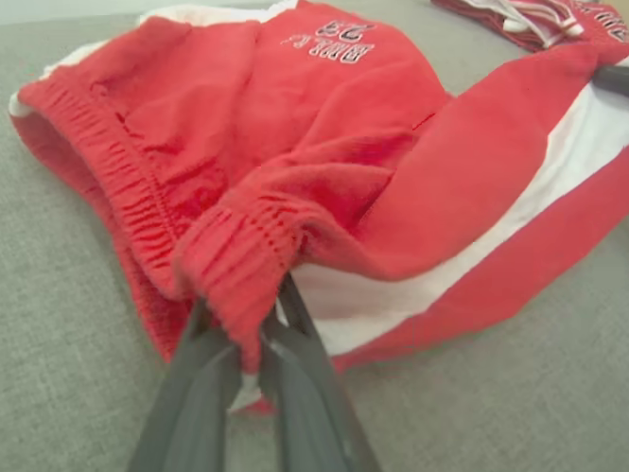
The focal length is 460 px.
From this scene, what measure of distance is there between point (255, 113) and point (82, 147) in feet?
0.309

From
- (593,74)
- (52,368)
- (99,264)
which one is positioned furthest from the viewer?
(593,74)

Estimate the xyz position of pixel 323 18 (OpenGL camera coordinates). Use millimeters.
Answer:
(6, 160, -346)

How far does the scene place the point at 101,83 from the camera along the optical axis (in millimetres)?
168

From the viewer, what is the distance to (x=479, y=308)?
181mm

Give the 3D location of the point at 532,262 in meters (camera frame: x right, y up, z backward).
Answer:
(0.088, -0.011, -0.204)

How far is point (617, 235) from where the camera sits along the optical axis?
10.94 inches

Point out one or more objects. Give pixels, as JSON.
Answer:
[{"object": "gathered elastic", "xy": [239, 263]}]

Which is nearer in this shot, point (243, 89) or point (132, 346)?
point (132, 346)

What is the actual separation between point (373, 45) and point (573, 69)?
0.377 ft

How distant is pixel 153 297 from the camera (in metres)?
0.144

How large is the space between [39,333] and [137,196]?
0.056 m

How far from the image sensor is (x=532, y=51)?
1.487 feet

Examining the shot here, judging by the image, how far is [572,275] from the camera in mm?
241

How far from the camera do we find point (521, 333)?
20.5cm

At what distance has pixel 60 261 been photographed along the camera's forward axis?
0.499ft

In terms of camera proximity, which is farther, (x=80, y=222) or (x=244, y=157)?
(x=244, y=157)
